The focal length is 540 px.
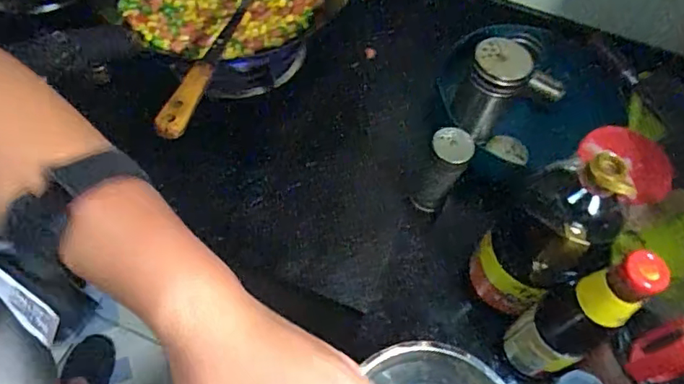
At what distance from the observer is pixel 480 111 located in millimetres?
743

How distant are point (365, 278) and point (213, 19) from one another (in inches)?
17.80

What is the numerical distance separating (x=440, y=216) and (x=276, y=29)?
35.8cm

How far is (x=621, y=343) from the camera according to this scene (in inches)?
21.88

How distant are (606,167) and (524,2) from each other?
20.38 inches

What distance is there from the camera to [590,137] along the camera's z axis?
2.051ft

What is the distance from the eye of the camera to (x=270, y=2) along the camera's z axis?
804 mm

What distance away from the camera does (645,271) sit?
44.6 centimetres

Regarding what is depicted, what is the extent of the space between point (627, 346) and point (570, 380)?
0.240 feet

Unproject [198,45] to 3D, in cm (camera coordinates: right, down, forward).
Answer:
(-20.1, -20.5, 75.1)

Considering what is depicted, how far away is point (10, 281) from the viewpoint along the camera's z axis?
0.319m

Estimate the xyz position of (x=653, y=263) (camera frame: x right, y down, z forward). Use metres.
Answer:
(0.250, 0.058, 0.442)

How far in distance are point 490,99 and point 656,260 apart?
0.342 metres

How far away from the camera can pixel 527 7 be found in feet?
2.990

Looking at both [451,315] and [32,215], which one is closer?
[32,215]

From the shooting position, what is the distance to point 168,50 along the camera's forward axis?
2.464 ft

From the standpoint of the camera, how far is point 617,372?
56.5 cm

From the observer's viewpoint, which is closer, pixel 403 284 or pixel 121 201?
pixel 121 201

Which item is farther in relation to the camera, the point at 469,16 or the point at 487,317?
the point at 469,16

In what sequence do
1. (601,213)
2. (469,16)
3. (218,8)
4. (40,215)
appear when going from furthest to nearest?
(469,16)
(218,8)
(601,213)
(40,215)

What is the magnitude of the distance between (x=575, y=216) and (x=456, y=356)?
0.671 ft

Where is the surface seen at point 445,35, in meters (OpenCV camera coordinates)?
(0.179, -0.273, 0.936)

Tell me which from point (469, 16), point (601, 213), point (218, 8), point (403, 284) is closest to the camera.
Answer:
point (601, 213)
